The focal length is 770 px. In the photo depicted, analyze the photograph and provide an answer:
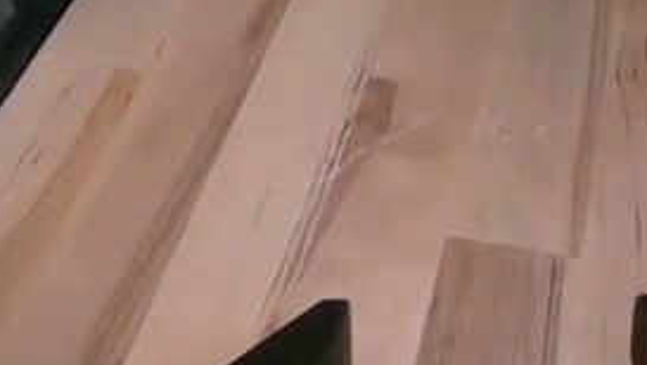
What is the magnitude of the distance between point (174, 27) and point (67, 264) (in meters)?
0.112

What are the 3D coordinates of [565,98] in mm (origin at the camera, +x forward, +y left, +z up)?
(277, -90, 31)

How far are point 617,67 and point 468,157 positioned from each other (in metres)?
0.071

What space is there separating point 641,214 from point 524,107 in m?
0.059

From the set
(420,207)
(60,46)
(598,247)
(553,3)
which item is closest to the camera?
(598,247)

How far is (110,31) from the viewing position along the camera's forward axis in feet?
1.099

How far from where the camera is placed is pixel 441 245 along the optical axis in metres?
0.251

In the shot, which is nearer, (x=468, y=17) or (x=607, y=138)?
(x=607, y=138)

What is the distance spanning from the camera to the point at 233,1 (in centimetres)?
33.4

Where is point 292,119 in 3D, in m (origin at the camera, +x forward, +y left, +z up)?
(0.292, 0.010, 0.023)

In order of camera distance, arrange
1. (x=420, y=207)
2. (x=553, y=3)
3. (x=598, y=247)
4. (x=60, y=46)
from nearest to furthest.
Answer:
1. (x=598, y=247)
2. (x=420, y=207)
3. (x=553, y=3)
4. (x=60, y=46)

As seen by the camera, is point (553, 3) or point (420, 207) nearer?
point (420, 207)

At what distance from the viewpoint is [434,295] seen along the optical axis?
0.242m

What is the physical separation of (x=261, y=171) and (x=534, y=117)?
101 millimetres

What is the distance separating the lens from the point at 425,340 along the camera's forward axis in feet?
0.766

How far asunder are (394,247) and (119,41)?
154 mm

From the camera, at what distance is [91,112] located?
12.24 inches

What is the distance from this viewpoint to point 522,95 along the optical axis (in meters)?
0.280

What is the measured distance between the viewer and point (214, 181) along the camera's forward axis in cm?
28.2

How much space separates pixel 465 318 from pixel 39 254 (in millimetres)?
147

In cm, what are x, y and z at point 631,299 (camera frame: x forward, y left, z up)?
(22.8, -9.6, -3.7)

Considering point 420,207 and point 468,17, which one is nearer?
point 420,207

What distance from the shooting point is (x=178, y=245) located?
0.883 feet
